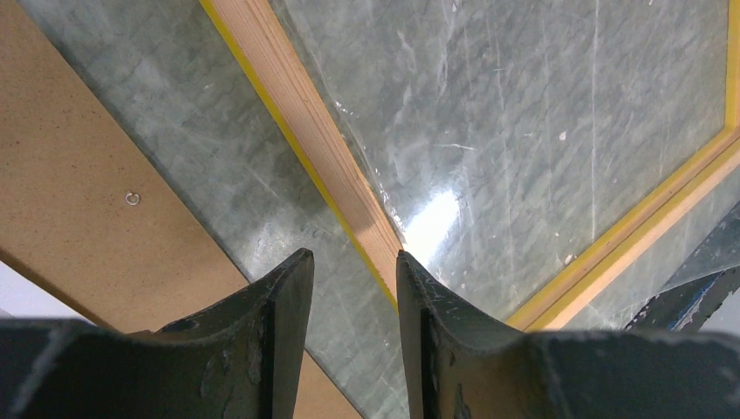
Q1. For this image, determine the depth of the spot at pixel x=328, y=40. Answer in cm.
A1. around 15.6 centimeters

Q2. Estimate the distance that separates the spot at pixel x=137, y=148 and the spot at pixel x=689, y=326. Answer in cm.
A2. around 51.3 centimeters

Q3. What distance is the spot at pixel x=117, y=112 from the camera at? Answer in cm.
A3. around 13.2 centimeters

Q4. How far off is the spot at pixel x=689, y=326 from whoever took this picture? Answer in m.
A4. around 0.391 meters

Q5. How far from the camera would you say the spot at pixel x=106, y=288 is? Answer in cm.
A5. around 14.4 centimeters

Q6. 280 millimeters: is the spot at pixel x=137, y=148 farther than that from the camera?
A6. no

